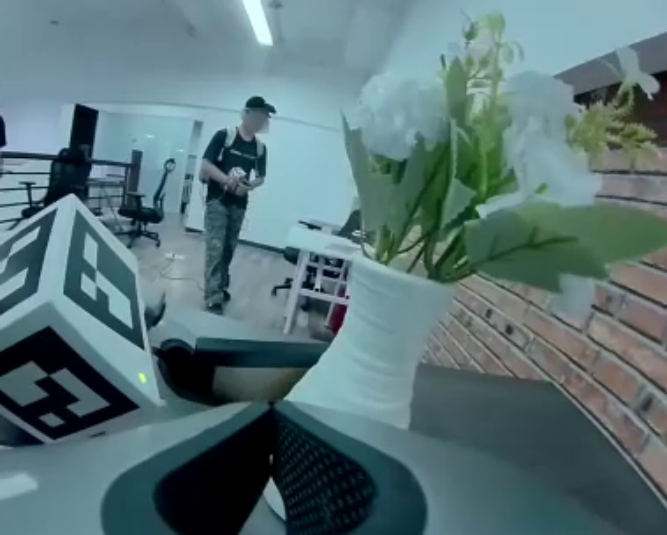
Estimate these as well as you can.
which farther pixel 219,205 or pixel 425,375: pixel 219,205
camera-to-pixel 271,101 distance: 349 centimetres
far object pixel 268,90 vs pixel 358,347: pixel 268,90
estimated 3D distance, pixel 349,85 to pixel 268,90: 119 centimetres
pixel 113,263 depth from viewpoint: 10 centimetres
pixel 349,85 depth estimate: 356 centimetres
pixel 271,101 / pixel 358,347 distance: 427 centimetres
